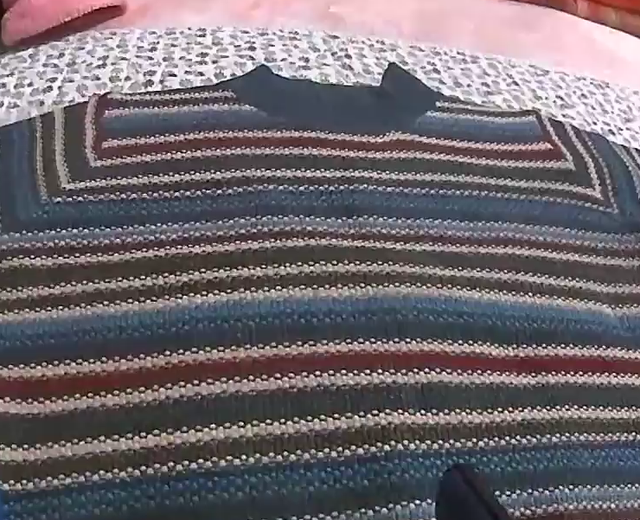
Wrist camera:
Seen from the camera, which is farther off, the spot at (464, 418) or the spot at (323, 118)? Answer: spot at (323, 118)
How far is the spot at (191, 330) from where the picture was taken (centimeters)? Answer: 29.1
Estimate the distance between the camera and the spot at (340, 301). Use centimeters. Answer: 31.9
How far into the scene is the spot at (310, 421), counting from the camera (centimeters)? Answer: 26.7
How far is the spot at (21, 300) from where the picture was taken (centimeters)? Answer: 28.6
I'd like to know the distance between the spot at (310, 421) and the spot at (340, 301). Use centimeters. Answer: 8.0
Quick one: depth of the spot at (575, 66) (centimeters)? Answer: 65.0
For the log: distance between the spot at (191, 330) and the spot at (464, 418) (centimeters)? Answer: 16.3
